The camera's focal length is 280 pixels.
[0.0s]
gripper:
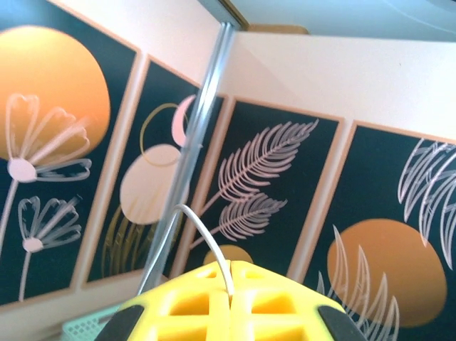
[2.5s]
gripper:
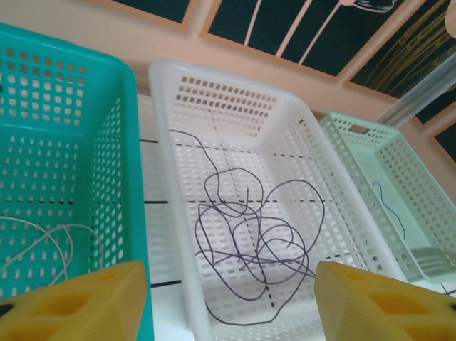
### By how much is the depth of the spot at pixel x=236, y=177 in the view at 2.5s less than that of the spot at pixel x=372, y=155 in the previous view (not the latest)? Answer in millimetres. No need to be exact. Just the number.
207

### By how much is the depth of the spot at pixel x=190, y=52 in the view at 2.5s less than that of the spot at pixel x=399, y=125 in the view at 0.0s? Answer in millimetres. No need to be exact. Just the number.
160

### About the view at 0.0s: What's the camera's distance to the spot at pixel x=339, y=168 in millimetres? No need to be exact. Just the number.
680

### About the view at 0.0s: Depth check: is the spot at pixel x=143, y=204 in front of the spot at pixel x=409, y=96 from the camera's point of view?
No.

